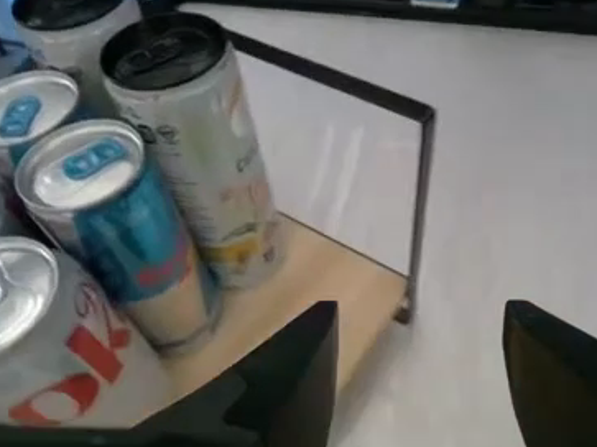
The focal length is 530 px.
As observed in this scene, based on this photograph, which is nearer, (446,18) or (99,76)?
(99,76)

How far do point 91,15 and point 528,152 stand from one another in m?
0.34

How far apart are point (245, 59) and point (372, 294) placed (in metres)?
0.34

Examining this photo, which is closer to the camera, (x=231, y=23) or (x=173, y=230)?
(x=173, y=230)

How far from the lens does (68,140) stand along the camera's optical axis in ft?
0.78

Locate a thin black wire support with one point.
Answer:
[425,179]

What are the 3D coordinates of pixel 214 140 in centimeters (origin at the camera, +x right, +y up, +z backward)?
(-3.6, 3.7, -24.2)

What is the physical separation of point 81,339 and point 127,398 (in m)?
0.05

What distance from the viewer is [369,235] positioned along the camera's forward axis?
40.5 cm

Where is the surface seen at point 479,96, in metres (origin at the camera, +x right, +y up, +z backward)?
(0.170, 0.120, -0.488)

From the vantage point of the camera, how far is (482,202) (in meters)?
0.41

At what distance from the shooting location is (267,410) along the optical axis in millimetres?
62

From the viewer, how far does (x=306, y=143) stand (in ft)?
1.56

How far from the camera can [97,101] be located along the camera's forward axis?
0.897 ft

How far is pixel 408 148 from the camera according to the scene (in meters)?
0.46

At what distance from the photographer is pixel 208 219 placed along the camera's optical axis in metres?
0.28

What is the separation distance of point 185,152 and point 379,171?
235mm

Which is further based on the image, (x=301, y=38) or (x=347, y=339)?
(x=301, y=38)
